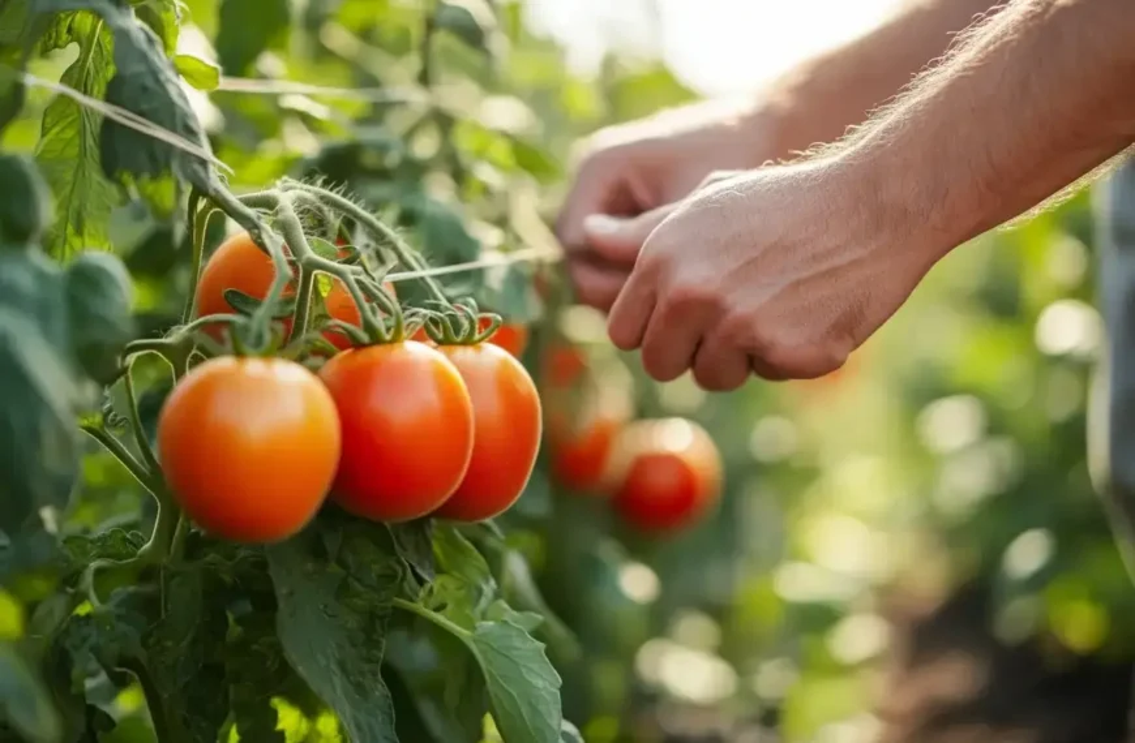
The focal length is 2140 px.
Looking through the camera, the ripe red tomato at column 257, row 282 is about 80.9cm away.
The orange tomato at column 249, row 446 measures 6.5cm across.
Taking its longest dimension, the green leaf at column 77, row 138 measures about 9.3cm.
